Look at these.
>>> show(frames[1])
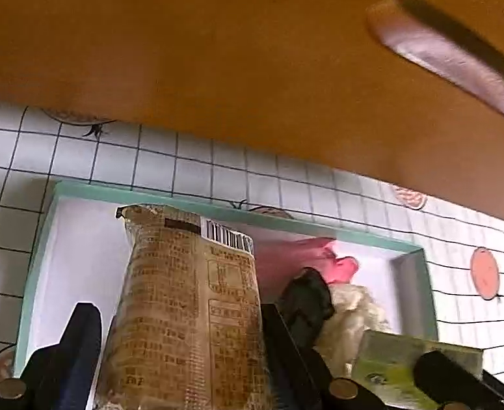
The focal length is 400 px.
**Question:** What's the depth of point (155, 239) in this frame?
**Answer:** about 4.7 in

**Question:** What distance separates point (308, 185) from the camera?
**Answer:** about 13.5 in

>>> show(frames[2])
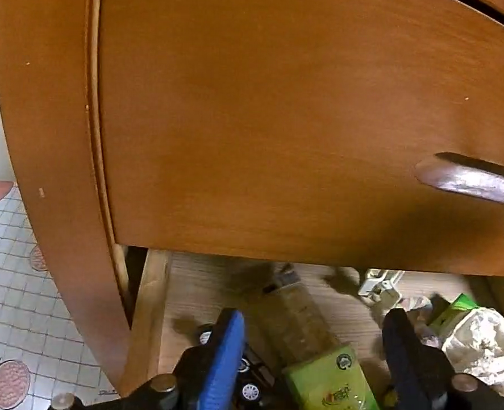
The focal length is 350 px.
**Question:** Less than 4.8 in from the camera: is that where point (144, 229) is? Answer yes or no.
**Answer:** no

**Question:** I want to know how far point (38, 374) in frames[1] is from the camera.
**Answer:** about 2.9 in

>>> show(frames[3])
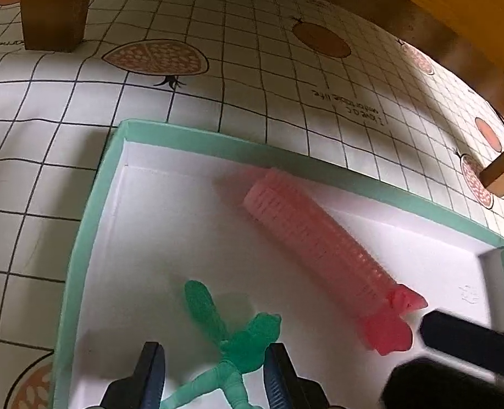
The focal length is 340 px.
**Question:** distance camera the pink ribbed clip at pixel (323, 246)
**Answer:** about 6.0 in

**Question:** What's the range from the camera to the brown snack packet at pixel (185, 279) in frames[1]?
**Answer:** about 4.3 in

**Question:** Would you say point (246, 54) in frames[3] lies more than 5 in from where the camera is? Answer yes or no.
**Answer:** yes

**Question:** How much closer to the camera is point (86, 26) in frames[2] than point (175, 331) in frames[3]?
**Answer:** 1.1 in

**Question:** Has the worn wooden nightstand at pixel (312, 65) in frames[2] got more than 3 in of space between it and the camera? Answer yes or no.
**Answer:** yes

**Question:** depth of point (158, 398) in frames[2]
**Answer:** about 2.8 in

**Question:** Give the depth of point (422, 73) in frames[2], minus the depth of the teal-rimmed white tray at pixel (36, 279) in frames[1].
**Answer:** -3.2 in

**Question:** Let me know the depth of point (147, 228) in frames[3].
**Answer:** about 5.7 in

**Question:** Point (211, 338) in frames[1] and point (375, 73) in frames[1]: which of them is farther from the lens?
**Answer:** point (375, 73) in frames[1]

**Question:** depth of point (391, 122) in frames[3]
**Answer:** about 11.0 in

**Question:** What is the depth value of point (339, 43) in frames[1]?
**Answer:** about 4.5 in

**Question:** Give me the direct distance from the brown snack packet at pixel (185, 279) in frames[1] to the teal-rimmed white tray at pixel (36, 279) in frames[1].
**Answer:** about 5.2 in

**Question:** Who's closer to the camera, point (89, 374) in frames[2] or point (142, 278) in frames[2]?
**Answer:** point (142, 278) in frames[2]

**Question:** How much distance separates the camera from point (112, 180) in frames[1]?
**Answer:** about 10.3 in

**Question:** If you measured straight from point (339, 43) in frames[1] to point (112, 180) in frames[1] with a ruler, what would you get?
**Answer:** about 7.7 in

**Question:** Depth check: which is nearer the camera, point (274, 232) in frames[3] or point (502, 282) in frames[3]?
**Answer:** point (274, 232) in frames[3]

